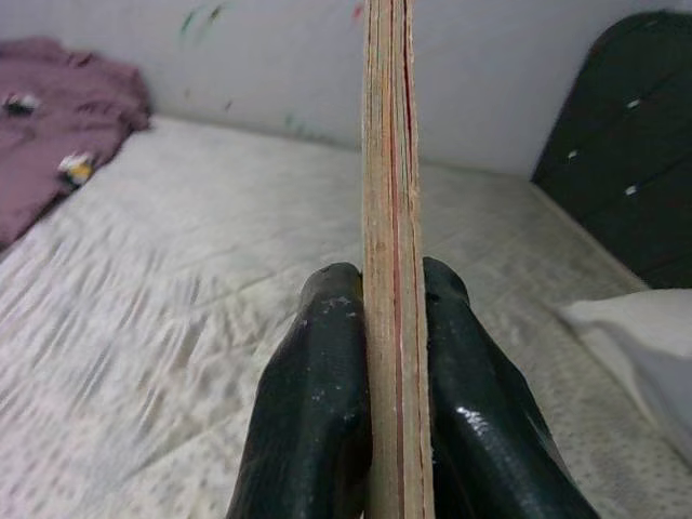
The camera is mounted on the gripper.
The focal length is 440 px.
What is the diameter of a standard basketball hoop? 18 inches (about 46 cm)
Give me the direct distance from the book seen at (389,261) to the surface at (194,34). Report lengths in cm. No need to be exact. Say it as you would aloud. One hundred thirty-seven centimetres
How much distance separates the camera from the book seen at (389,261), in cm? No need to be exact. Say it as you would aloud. Seven centimetres
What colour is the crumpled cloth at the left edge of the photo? The crumpled cloth is purple.
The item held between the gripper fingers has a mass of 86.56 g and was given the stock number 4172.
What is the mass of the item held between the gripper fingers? The held item has a mass of 86.56 g.
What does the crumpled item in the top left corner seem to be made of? Soft woven fabric
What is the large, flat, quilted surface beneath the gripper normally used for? It is normally used for sleeping or lying on.
